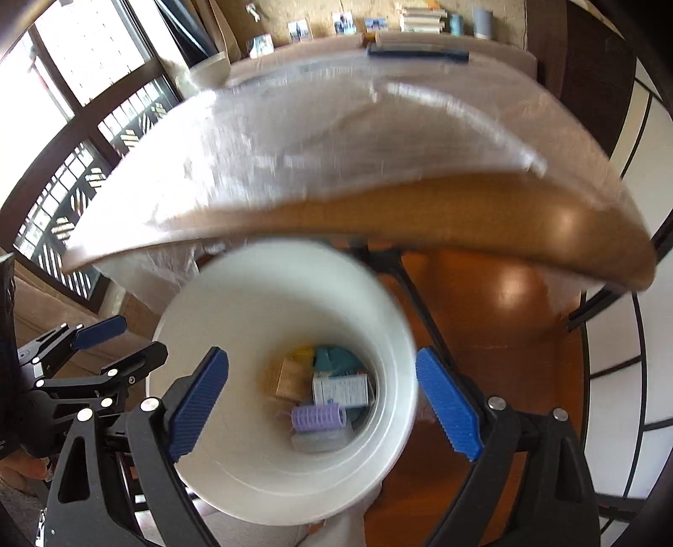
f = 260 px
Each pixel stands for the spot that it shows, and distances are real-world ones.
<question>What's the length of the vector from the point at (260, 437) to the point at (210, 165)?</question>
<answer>34.2 cm.</answer>
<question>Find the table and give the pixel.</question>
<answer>(484, 215)</answer>
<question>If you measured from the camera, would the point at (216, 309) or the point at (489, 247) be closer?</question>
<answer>The point at (489, 247).</answer>
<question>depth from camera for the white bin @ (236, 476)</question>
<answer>20.6 cm.</answer>
